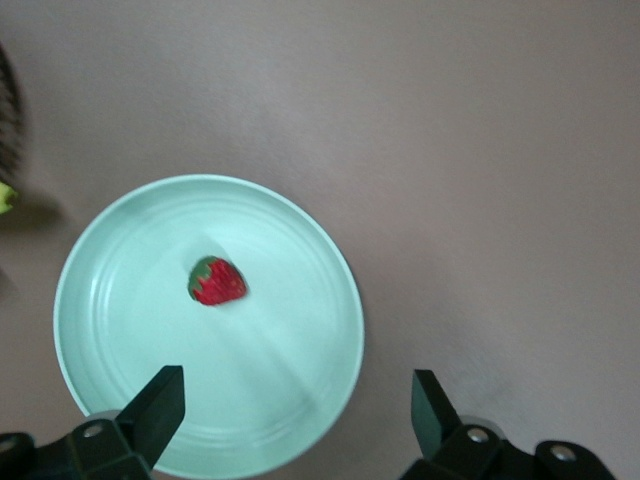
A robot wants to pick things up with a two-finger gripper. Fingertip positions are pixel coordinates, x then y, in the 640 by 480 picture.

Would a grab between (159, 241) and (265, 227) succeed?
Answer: No

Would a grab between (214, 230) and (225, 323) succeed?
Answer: Yes

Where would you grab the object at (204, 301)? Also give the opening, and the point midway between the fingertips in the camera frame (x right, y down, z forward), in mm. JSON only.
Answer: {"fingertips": [[200, 241], [240, 315]], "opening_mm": 56, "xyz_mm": [-68, 23, 256]}

